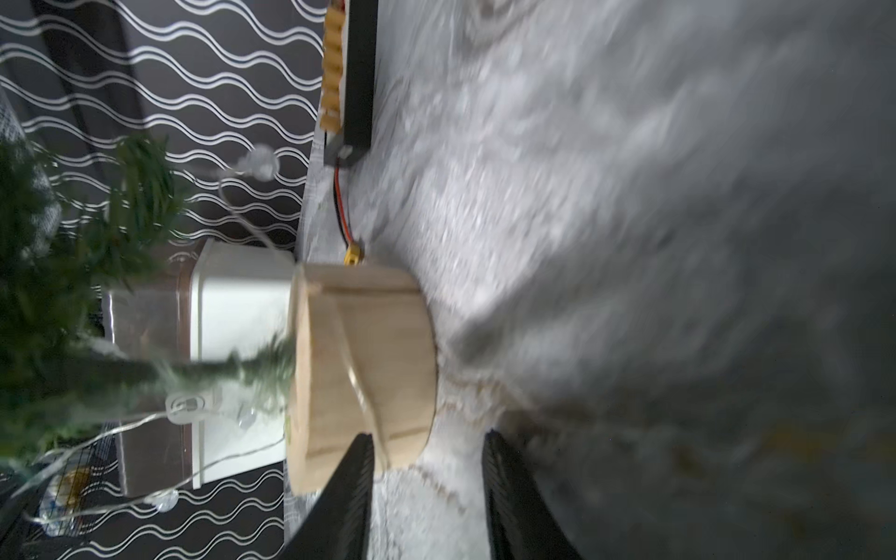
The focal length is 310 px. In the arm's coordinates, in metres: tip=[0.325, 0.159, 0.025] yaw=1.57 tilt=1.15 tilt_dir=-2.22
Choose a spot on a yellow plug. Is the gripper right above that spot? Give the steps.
Yellow plug: at (353, 255)
Spot straight below the gripper: (481, 442)
Error right in the image ~ -0.130 m
Error up in the image ~ 0.078 m
Image right, in the arm's axes = (cos(yaw), sin(yaw)) = (cos(1.57), sin(1.57)) = (0.001, 1.000)
Image up, in the arm's axes = (-sin(yaw), cos(yaw)) = (-1.000, 0.001)
Move = error right * image right + error up * image up = -0.130 * (0.001, 1.000) + 0.078 * (-1.000, 0.001) = (-0.078, -0.130) m
Target = tip + move = (0.325, 0.159) + (-0.078, -0.130) = (0.247, 0.029) m
Distance to move = sqrt((-0.078)**2 + (-0.130)**2) = 0.152 m
Lined up (within 0.02 m)? 0.152 >= 0.02, so no
